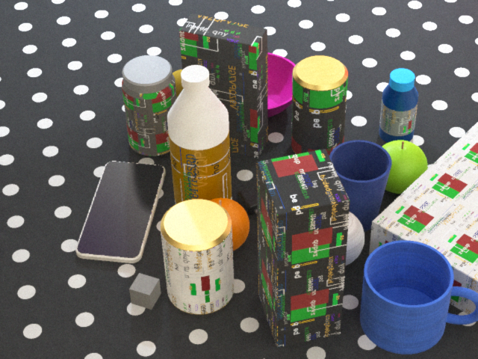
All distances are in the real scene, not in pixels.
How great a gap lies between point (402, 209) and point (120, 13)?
0.597 m

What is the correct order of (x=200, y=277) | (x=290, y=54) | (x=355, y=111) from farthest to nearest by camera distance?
(x=290, y=54), (x=355, y=111), (x=200, y=277)

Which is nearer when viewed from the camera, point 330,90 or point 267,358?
point 267,358

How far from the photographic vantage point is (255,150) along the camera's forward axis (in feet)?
4.225

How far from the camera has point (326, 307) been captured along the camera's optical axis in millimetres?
1058

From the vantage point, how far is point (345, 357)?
1073 millimetres

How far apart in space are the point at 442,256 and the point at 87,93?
1.861ft

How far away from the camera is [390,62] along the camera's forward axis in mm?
1432

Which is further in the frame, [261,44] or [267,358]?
[261,44]

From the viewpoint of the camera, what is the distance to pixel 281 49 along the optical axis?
4.788 ft

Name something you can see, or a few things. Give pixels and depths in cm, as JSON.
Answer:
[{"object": "box", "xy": [233, 75], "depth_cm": 121.8}, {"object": "block", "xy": [145, 291], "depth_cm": 111.2}]

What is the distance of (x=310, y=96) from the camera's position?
121.4 cm

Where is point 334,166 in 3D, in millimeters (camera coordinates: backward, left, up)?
(-1179, -110, 15)

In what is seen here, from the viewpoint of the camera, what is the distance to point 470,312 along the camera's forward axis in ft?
3.621

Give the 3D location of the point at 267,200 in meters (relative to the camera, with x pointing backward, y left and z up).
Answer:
(-0.982, -0.027, -0.020)

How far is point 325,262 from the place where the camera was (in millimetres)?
1009

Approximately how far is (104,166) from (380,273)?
1.274ft

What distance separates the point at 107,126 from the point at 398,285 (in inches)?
17.67
